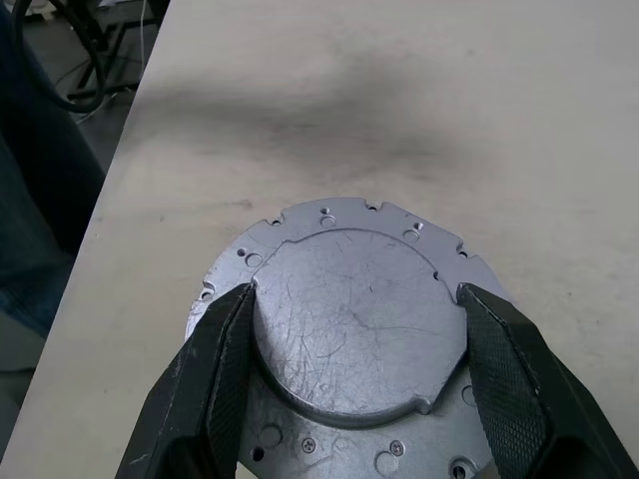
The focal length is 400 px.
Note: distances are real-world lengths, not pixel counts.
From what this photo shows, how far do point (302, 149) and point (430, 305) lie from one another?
0.118 meters

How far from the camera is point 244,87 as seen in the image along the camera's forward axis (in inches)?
9.13

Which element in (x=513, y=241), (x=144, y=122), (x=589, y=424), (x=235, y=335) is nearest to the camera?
(x=589, y=424)

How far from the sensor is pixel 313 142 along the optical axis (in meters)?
0.196

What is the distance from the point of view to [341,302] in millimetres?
101

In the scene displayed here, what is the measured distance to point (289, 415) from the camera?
86mm

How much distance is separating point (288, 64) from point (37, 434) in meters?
0.219

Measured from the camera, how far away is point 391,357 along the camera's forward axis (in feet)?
0.301

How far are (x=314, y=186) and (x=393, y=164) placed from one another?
0.039 metres

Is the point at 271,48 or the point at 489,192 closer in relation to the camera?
the point at 489,192

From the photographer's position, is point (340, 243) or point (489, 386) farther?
point (340, 243)

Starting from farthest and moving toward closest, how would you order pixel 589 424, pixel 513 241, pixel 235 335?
pixel 513 241 > pixel 235 335 > pixel 589 424

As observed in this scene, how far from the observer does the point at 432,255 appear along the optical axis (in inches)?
4.35

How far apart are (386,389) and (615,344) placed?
3.33 inches

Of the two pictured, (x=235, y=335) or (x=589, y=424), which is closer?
(x=589, y=424)

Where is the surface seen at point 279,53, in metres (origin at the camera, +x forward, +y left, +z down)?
(0.252, 0.024, -0.119)

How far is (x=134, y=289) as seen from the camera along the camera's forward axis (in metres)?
0.152

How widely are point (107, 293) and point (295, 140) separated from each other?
0.111 metres

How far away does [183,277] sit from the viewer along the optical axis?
0.154 m

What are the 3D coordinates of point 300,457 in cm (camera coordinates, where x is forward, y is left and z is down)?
(8.1, 0.3, 4.6)

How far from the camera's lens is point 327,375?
89 millimetres

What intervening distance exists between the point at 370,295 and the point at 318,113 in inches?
5.34

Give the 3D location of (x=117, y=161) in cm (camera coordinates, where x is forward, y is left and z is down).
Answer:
(20.2, 10.3, -4.0)
